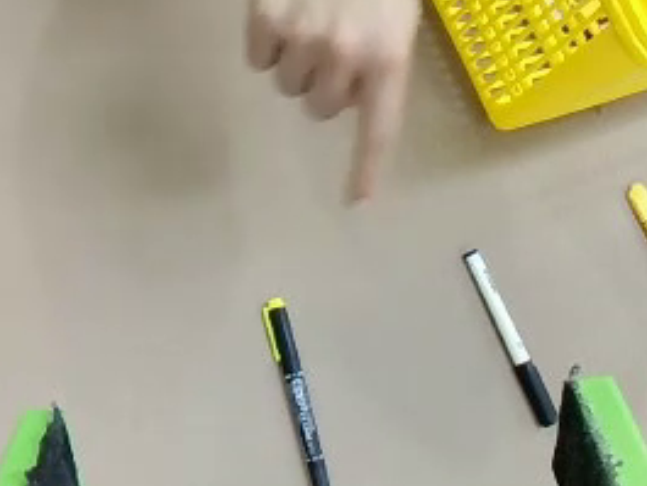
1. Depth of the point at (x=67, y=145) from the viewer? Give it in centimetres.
50.9
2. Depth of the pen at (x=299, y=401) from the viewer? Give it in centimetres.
52.6
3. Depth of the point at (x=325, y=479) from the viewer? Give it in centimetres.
51.9
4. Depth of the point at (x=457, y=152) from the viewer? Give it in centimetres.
65.5
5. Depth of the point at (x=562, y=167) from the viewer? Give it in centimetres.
70.6
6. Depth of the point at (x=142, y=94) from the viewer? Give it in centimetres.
54.4
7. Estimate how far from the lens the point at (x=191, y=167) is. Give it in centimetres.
54.5
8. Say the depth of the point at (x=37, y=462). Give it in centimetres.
12.6
